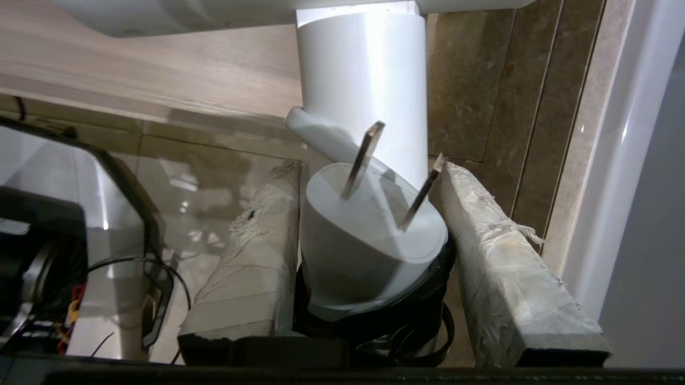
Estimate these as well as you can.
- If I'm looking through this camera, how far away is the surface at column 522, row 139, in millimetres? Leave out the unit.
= 502
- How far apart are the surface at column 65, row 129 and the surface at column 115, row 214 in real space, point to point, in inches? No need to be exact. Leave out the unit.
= 11
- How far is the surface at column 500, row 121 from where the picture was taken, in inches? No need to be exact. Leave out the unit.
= 22
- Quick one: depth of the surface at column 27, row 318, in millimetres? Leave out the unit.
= 598
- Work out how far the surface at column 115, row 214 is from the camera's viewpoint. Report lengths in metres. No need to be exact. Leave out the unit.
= 0.57
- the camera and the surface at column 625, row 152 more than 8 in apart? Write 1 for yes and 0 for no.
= 1
